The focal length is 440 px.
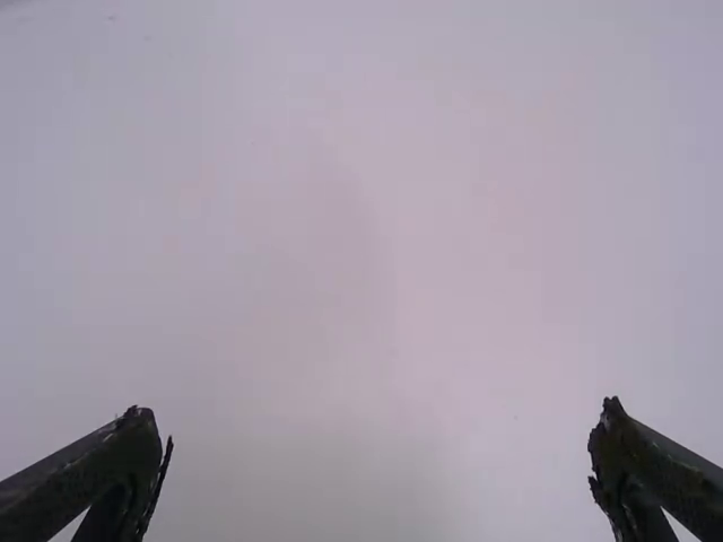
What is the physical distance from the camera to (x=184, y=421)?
0.570 feet

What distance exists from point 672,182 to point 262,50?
0.779ft

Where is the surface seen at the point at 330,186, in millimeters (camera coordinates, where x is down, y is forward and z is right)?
(-44, 218, -20)

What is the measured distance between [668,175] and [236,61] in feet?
0.80

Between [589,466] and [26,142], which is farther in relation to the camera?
[26,142]

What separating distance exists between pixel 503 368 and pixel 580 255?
71mm

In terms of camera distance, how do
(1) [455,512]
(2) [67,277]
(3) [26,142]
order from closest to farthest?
(1) [455,512] → (2) [67,277] → (3) [26,142]

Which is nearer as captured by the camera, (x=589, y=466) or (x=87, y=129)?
(x=589, y=466)

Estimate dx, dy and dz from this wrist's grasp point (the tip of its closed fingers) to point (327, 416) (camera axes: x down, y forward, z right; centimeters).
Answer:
(2.3, 8.4, -1.8)

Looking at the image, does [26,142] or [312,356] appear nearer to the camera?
[312,356]

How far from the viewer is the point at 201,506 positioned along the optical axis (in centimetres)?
16.4

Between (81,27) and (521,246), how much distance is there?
10.59 inches

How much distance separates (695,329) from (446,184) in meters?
0.14

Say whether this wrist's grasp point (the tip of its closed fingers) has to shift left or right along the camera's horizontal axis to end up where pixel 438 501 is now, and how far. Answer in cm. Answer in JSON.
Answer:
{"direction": "right", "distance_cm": 2.6}

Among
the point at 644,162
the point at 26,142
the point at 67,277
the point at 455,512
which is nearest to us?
the point at 455,512

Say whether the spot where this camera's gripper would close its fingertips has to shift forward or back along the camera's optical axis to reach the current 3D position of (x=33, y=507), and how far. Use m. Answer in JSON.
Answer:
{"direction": "back", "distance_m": 0.033}

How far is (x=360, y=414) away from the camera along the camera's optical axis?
180mm

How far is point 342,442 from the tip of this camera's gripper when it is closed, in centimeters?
8.8

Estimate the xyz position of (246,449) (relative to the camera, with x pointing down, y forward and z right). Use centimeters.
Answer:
(6.8, 17.2, -4.9)

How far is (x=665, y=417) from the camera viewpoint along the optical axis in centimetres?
18.9

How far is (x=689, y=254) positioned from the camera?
0.22 m

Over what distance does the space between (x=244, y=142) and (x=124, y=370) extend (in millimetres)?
121

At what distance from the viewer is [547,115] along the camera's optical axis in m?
0.25

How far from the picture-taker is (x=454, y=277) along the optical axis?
8.08 inches

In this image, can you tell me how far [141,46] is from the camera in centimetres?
24.4

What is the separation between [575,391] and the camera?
0.623 ft

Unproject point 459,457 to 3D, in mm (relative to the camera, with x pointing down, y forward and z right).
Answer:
(73, 177, 35)
